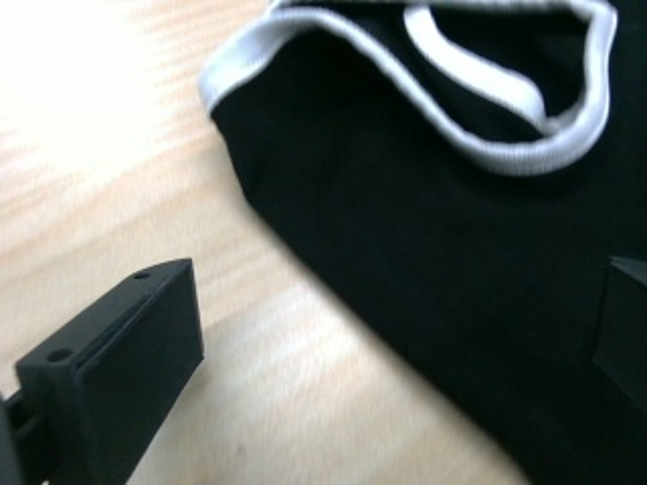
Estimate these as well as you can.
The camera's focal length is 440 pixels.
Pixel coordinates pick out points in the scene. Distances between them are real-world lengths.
Measured point to point, point <243, 116> and point <338, 61> are 4 centimetres apart.
Measured point to point, point <275, 330> and point <413, 409> are 4 centimetres apart.
Measured point to point, point <249, 35> and point <83, 215> are 7 centimetres apart.
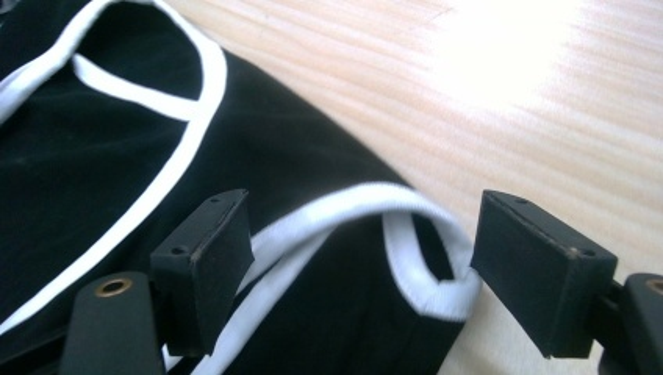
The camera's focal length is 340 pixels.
Measured point to point, point <166, 277> and point <83, 103> are 15 centimetres apart.
Measured point to point, point <473, 39> and point <285, 289> are 15 centimetres apart.
Measured point to point, point <191, 88> and point <369, 353> are 14 centimetres apart.
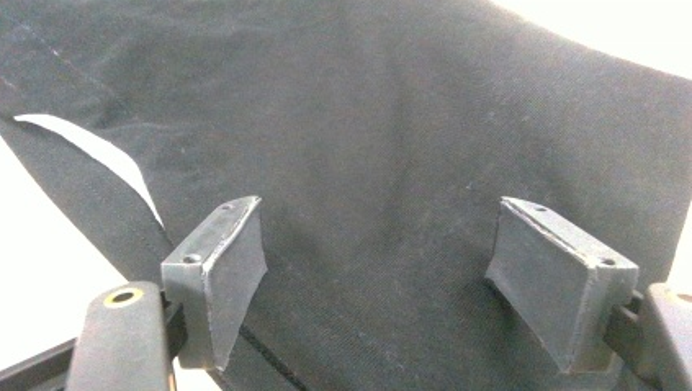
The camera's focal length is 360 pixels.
Measured point to point, point <493, 164> and point <146, 20> are 21 centimetres apart.
Measured point to point, point <467, 197> and point <473, 303> are 4 centimetres apart.
Measured point to point, point <442, 28> and point <686, 247> are 14 centimetres apart.
